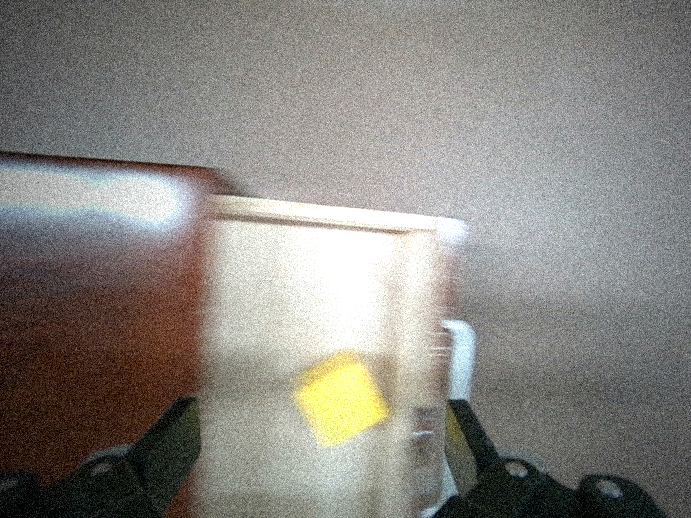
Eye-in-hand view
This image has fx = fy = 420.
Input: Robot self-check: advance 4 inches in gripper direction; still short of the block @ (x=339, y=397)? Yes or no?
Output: Yes
